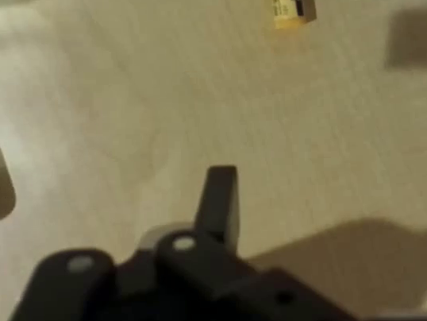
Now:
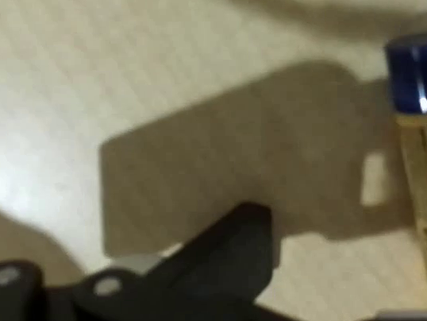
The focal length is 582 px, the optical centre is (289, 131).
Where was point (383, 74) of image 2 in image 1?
out of view
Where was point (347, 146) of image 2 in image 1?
out of view
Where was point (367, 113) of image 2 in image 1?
out of view
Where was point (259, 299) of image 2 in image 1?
on the gripper
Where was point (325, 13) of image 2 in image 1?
out of view
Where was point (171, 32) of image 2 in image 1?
out of view
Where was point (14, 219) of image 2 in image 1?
out of view
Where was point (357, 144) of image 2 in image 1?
out of view
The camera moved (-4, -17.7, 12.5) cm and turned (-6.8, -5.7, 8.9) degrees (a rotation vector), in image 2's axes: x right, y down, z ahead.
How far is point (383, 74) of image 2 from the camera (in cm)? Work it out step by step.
Match in image 1: out of view, so can't triangulate
Depth by eye ≈ 13.4 cm
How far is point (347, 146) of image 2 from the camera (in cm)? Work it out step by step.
Match in image 1: out of view, so can't triangulate
Depth by eye ≈ 13.7 cm
